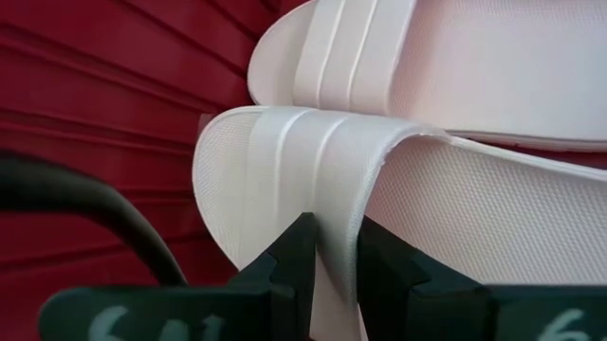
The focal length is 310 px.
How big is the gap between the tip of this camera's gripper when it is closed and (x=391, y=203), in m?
0.073

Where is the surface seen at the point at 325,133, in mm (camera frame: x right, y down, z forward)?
(8, -16, 122)

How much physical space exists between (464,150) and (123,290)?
160 millimetres

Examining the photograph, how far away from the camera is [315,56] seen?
191 mm

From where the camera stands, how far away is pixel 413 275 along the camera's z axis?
0.204ft

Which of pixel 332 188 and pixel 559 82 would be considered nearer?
pixel 332 188

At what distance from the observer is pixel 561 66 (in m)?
0.160

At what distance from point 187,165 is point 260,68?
90 mm

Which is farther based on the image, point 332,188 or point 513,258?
point 513,258

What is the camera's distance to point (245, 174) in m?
0.160

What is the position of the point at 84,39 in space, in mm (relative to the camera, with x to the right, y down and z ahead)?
(-100, -61, 138)

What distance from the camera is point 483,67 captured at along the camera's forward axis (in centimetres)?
17.7

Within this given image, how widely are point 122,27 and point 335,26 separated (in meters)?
0.115

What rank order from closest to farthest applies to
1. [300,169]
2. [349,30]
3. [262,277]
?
[262,277] → [300,169] → [349,30]

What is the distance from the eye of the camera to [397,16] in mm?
162

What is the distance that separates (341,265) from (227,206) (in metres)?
0.092

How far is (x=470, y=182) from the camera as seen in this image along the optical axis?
0.156 meters

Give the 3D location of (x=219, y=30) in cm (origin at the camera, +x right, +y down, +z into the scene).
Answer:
(-5.8, -9.6, 20.6)

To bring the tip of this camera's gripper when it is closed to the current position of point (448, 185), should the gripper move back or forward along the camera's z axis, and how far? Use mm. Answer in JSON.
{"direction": "forward", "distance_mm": 51}

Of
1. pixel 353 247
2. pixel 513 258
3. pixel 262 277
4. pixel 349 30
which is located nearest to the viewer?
pixel 262 277

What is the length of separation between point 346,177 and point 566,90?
0.141 meters

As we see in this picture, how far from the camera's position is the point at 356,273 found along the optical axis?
8.9 cm

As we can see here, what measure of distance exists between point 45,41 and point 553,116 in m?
0.239

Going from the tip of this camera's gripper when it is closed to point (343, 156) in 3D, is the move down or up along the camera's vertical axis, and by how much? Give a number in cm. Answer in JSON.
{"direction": "up", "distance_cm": 2.5}

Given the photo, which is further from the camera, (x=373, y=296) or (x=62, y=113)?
(x=62, y=113)

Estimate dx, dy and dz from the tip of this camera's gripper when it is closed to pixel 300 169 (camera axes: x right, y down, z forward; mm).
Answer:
(-12, -21, 18)

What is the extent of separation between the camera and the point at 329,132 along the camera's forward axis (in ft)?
0.399
